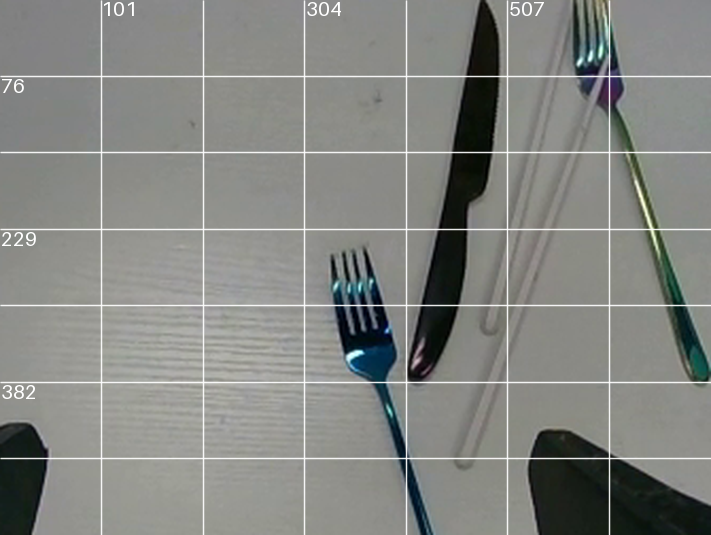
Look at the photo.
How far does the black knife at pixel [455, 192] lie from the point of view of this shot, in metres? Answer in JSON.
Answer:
{"result_m": 0.414}
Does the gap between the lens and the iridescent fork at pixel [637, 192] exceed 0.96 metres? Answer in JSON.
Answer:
{"result": false}
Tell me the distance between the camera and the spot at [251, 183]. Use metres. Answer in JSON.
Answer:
{"result_m": 0.411}
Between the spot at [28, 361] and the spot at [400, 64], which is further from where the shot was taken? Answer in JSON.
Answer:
{"result": "spot at [400, 64]"}
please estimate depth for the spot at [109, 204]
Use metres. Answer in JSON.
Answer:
{"result_m": 0.402}
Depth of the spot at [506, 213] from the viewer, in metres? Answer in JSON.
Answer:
{"result_m": 0.415}
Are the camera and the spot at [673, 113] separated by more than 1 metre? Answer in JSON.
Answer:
{"result": false}
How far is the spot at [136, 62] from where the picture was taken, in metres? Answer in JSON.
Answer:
{"result_m": 0.434}
